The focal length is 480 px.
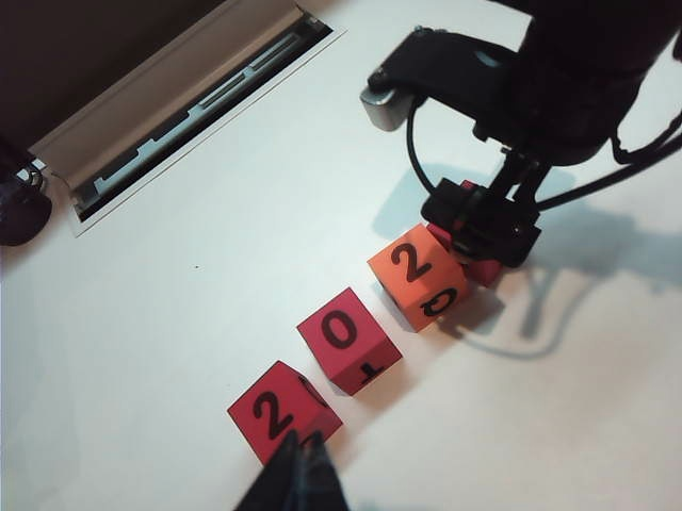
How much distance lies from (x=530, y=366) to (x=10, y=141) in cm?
61.1

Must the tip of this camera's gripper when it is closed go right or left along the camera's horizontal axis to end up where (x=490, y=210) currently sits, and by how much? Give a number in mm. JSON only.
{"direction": "right", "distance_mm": 82}

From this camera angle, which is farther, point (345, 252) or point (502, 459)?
point (345, 252)

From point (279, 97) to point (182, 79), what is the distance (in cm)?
14.4

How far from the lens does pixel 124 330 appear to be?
47.1 centimetres

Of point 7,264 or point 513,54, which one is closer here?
point 513,54

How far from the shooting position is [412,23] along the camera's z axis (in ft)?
1.796

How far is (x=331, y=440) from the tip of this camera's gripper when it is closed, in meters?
0.284

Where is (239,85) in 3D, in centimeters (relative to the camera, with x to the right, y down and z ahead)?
(-13.6, -21.0, 59.6)

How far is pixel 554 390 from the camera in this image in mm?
330

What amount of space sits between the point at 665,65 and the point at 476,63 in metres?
0.269

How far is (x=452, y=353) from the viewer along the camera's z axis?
36.2 centimetres

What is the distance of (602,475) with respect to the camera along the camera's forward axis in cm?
30.0

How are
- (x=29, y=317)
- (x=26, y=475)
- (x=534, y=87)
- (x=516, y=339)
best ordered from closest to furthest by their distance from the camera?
(x=534, y=87) → (x=516, y=339) → (x=26, y=475) → (x=29, y=317)

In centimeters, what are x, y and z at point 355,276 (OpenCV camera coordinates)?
(0.5, 1.7, 42.0)

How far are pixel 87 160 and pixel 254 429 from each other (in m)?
0.451

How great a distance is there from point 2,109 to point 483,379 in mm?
583

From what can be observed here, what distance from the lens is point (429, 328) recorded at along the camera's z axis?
1.237 ft

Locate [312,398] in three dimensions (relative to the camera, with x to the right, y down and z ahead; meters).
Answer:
(-0.025, 0.097, 0.330)

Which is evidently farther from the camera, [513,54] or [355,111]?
[355,111]

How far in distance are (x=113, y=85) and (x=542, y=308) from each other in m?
0.547

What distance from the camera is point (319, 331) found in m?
0.349

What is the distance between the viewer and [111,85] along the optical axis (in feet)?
1.943

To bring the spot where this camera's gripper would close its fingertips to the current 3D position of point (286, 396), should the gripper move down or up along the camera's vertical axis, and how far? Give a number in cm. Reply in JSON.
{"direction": "down", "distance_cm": 5.8}

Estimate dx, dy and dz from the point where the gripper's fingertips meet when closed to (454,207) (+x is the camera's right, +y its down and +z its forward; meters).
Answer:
(0.065, -0.065, 0.164)

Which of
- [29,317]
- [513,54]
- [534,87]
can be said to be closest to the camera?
[534,87]

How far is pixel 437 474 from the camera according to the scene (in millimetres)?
329
